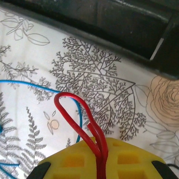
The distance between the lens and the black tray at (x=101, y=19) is 6.3 cm.
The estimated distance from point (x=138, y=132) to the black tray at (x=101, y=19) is 7.4 cm.
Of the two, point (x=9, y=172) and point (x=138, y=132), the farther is point (x=9, y=172).
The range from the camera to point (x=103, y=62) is 10.2 cm.
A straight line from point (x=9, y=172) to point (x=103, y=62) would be 12.3 cm long.
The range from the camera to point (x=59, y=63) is 11.2 cm.
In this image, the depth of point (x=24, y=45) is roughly 12.1 cm.
